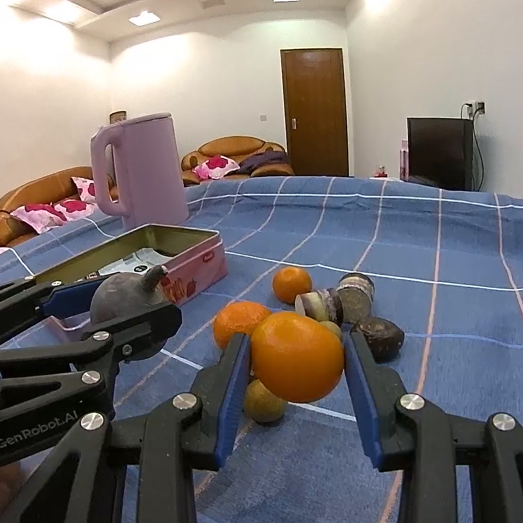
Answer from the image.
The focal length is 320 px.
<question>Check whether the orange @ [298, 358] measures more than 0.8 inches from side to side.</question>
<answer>Yes.</answer>
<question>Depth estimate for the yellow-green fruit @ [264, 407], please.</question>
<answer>Around 6.3 inches.</answer>
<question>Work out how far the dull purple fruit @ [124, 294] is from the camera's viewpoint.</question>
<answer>Around 5.5 inches.</answer>
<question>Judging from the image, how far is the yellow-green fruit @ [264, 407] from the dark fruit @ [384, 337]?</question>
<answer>Around 3.6 inches.</answer>
